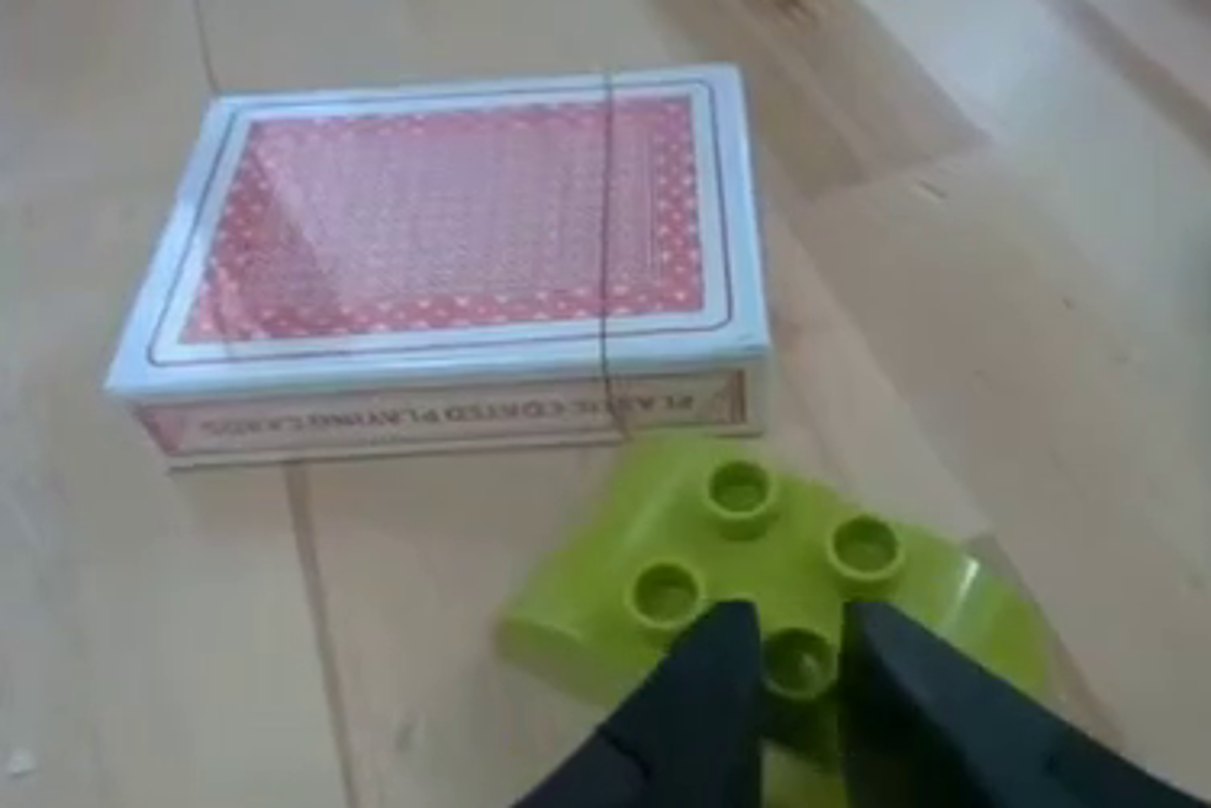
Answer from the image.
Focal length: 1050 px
Q1. State whether the pink-backed card pack at (455,278) lies to the right or left of the small lime green brick at (713,529) as seen in the image.
A1. left

Q2. Is the pink-backed card pack at (455,278) thinner than 51mm in width? (Y/N)
A2. N

Q3. Relative to the photo, should the small lime green brick at (713,529) be pushed down or up so it arrives at the pink-backed card pack at (455,278)?
A3. up

